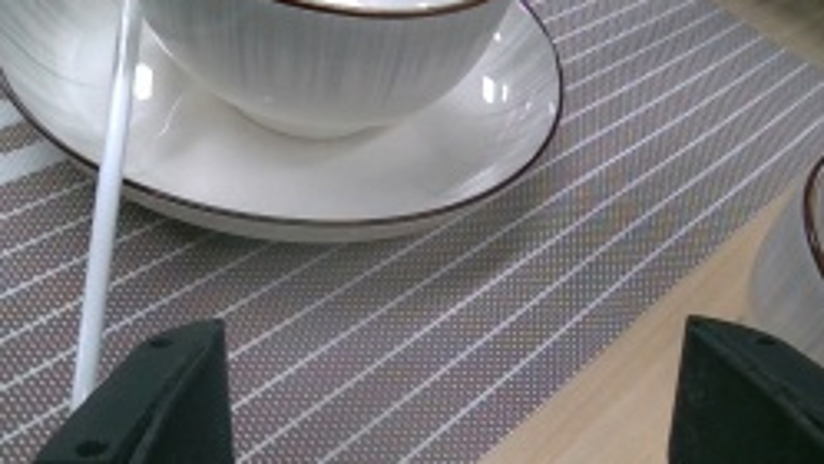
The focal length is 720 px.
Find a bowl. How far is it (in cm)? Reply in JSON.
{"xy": [332, 31], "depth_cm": 17.0}
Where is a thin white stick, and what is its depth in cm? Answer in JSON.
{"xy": [94, 313], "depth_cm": 14.5}
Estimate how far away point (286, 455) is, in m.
0.179
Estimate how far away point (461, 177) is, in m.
0.229
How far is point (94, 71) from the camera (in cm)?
23.5
